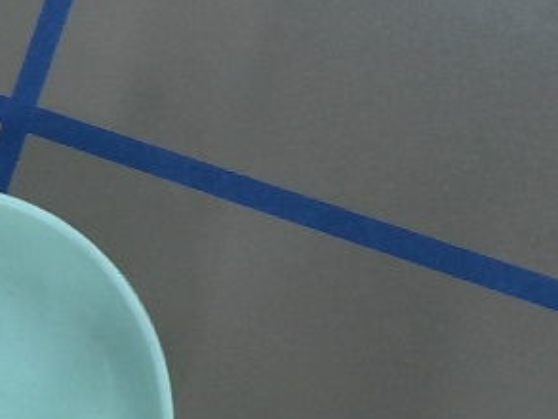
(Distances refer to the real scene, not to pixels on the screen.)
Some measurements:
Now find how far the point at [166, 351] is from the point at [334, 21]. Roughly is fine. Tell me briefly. About 13 centimeters apart.
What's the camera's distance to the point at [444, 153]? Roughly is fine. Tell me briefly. It's about 30 centimeters away.
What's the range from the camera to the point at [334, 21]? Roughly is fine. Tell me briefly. It's about 31 centimeters away.
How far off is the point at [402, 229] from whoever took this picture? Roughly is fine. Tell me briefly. I'd estimate 30 centimeters.
